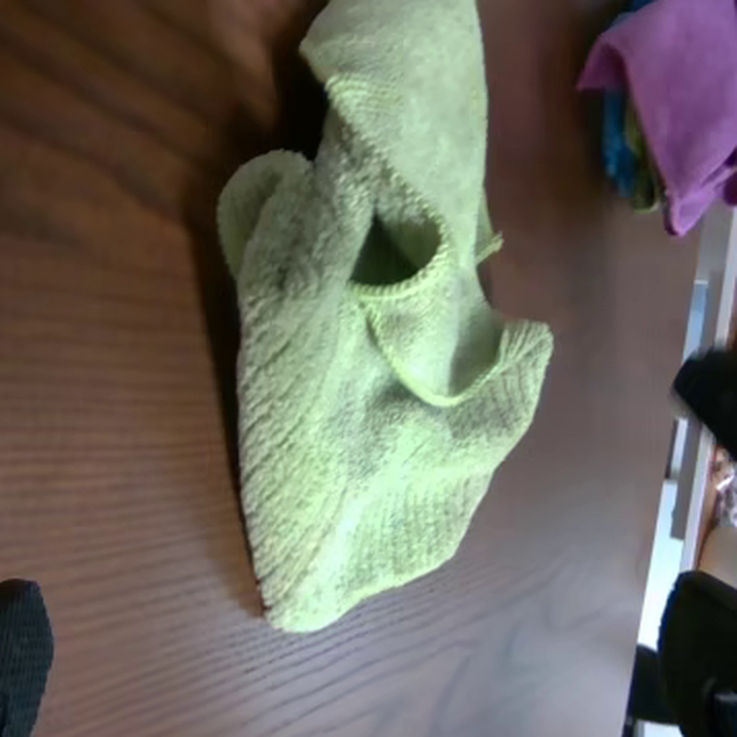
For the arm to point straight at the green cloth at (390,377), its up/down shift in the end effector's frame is 4 cm down.
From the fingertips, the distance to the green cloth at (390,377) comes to 15 cm.
